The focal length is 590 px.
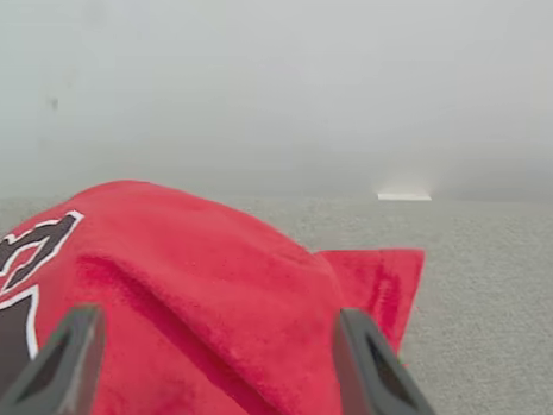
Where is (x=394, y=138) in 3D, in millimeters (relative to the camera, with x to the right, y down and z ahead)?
(118, -69, 623)

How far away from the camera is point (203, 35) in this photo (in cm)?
50.1

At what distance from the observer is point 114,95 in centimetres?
51.6

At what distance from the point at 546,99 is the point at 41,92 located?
49.0 cm

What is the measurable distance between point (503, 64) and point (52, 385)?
0.59 metres

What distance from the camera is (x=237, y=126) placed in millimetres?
569

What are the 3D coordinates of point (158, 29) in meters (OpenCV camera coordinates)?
(-0.097, -0.144, 0.488)

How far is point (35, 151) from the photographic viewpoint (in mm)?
533

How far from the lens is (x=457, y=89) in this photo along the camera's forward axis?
599 mm

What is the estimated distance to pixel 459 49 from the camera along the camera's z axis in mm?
570

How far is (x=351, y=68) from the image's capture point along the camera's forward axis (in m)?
0.56

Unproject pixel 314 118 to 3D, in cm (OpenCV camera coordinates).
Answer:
(3.4, -8.5, 58.5)

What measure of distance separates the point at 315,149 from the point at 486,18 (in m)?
0.19

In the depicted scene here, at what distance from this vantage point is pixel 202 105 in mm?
545

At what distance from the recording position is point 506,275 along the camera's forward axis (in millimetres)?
369
